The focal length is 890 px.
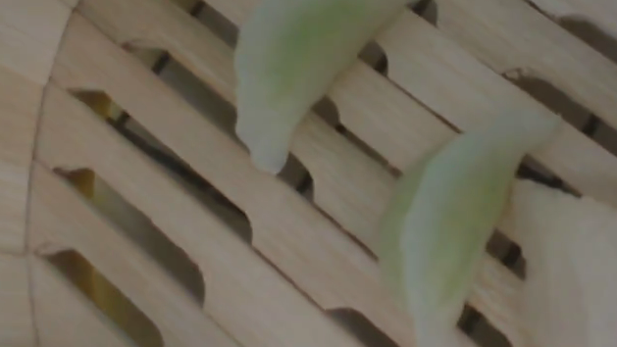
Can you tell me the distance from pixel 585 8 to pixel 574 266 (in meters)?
0.057

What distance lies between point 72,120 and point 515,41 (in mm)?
96

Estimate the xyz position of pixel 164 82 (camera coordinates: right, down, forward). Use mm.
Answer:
(-31, -20, 200)

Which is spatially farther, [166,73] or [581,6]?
[166,73]

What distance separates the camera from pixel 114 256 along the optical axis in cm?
19.1

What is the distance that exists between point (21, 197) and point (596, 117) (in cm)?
11.9

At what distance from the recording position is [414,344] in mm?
166

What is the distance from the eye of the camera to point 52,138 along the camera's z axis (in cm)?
20.1

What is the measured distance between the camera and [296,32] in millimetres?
181

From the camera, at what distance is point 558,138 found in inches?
6.56

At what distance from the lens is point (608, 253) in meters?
0.150

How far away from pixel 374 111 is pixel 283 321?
0.045 m

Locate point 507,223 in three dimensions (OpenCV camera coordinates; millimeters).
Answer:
(37, 9, 164)

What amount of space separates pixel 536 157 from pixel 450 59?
0.092ft

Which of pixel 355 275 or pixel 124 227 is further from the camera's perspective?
pixel 124 227

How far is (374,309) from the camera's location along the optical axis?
171mm

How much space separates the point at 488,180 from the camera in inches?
6.42

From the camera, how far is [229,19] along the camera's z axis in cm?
19.9

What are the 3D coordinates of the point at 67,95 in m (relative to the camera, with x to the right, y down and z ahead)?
(-0.051, -0.017, 0.203)

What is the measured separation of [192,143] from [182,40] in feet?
0.079
